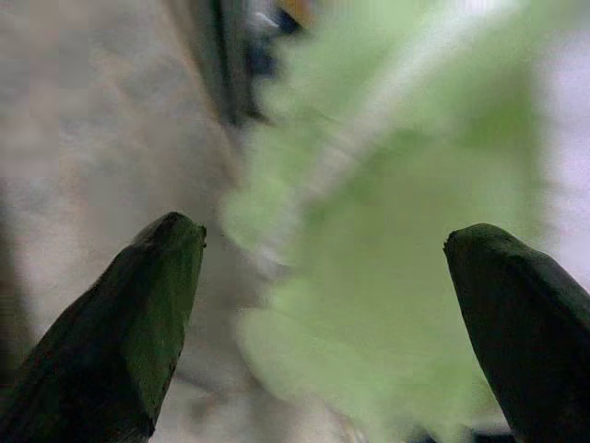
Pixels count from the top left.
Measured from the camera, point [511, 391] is 7.4 centimeters away.
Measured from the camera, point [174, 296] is 8.1 centimeters away.
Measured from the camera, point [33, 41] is 85.9 centimeters away.
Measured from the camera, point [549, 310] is 6.3 centimeters away.
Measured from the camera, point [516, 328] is 7.1 centimeters away.
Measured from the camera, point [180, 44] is 85.5 centimeters away.
